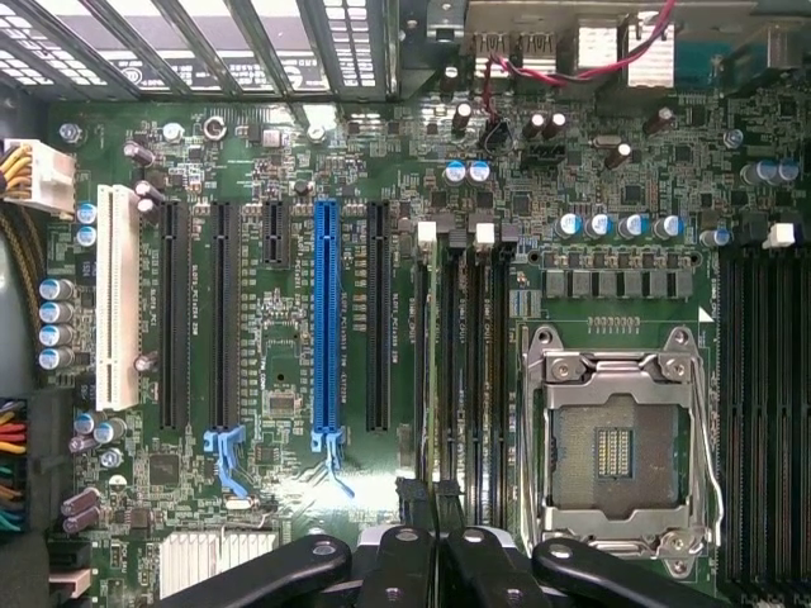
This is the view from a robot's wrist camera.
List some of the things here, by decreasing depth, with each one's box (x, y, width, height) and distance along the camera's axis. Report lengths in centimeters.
- silver cylindrical capacitor: [99, 448, 24, 21], 20.1 cm
- silver cylindrical capacitor: [699, 228, 32, 20], 20.1 cm
- black expansion slot: [366, 200, 26, 231], 19.9 cm
- black expansion slot: [210, 203, 31, 225], 19.9 cm
- silver cylindrical capacitor: [740, 160, 38, 25], 19.9 cm
- black expansion slot: [262, 200, 28, 69], 19.8 cm
- silver cylindrical capacitor: [554, 213, 28, 26], 19.8 cm
- silver cylindrical capacitor: [584, 213, 27, 26], 19.7 cm
- silver cylindrical capacitor: [61, 488, 39, 29], 19.7 cm
- silver cylindrical capacitor: [617, 214, 28, 25], 19.6 cm
- silver cylindrical capacitor: [653, 215, 30, 26], 19.6 cm
- silver cylindrical capacitor: [93, 418, 34, 27], 19.6 cm
- black expansion slot: [158, 201, 32, 232], 19.5 cm
- silver cylindrical capacitor: [38, 347, 37, 24], 19.5 cm
- silver cylindrical capacitor: [39, 277, 36, 24], 19.4 cm
- silver cylindrical capacitor: [39, 301, 34, 22], 19.4 cm
- silver cylindrical capacitor: [38, 324, 37, 23], 19.4 cm
- silver cylindrical capacitor: [62, 507, 39, 28], 19.3 cm
- silver cylindrical capacitor: [123, 141, 33, 26], 19.1 cm
- white expansion slot: [96, 185, 43, 227], 18.9 cm

